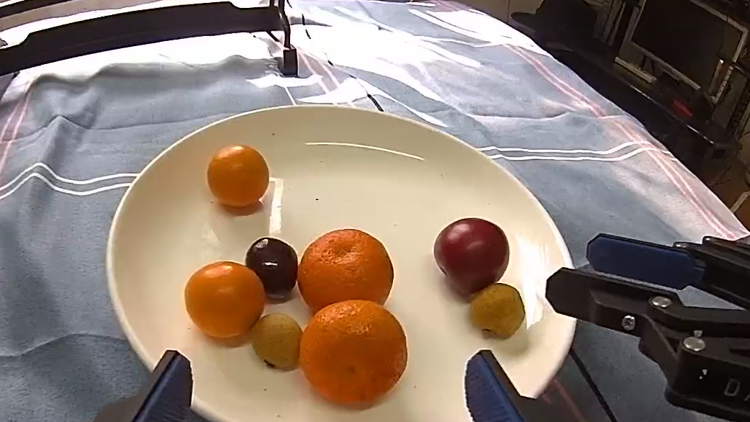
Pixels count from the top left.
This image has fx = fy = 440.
If a sonar at the camera pinged, whose echo would come back last, the monitor or the large orange at [354, 351]?
Options: the monitor | the large orange
Answer: the monitor
Scanning the image right to left, which of the large orange at [354, 351] or the monitor would the arm reach last?
Options: the large orange | the monitor
Answer: the large orange
Moving the monitor and the large orange at [354, 351] only sideways so that one eclipses the other as seen from the camera, which gets eclipsed, the monitor or the large orange at [354, 351]?
Options: the monitor | the large orange
Answer: the monitor
If a sideways scanning beam hits the monitor after the large orange at [354, 351], is it travelling toward the left or right?
Options: right | left
Answer: right
